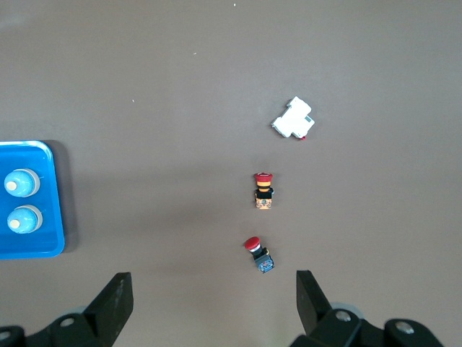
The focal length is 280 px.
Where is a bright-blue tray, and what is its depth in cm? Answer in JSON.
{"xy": [44, 242], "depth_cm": 65.0}
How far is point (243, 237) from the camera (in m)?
0.66
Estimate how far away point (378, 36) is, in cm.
58.7
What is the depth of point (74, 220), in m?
0.65
